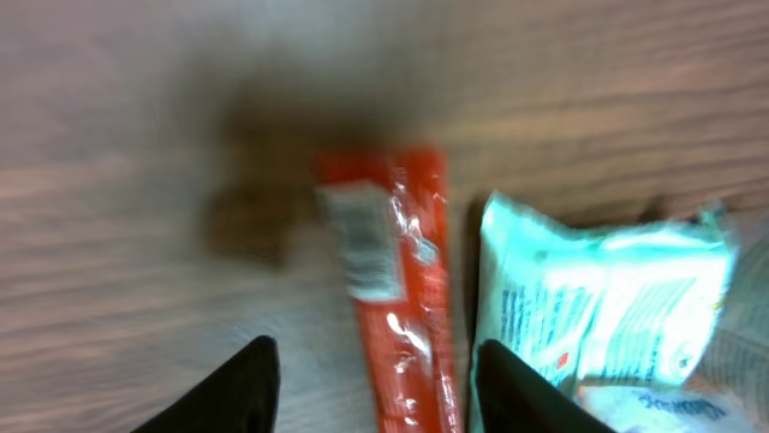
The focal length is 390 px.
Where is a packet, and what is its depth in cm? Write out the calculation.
Position in the image: (602, 296)
Edge pixels: (479, 290), (719, 310)
Size in pixels = √((719 − 479)² + (310 − 290)²) = 241 px
Real size ≈ 7.3 cm
Distance = focal length × real size / size in pixels = 390 × 7.3 / 241 = 11.8 cm
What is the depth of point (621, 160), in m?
0.132
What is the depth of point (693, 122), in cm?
13.4
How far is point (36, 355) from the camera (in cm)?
11.1
